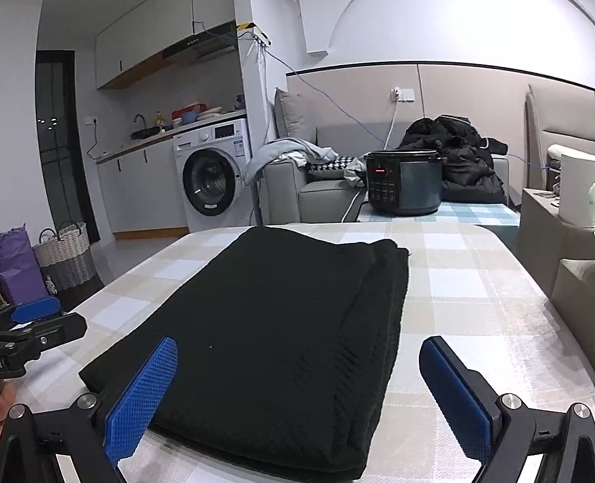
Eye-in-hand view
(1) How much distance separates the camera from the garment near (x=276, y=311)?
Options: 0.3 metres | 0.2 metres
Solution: 0.3 metres
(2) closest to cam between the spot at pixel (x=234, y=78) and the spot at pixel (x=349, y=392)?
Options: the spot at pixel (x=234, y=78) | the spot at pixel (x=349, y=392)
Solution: the spot at pixel (x=349, y=392)
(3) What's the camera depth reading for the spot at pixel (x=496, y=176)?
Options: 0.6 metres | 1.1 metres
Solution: 1.1 metres
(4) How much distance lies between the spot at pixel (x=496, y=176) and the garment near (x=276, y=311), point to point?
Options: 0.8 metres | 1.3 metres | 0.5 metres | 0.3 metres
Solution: 1.3 metres
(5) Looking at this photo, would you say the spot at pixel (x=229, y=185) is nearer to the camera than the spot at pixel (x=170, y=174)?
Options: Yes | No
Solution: Yes
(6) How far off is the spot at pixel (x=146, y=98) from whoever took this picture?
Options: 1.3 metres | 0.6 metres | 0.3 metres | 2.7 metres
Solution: 2.7 metres
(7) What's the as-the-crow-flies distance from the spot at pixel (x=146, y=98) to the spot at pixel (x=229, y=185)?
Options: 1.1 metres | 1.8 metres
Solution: 1.8 metres
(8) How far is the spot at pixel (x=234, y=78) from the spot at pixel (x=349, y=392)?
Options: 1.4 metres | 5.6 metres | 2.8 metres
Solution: 2.8 metres
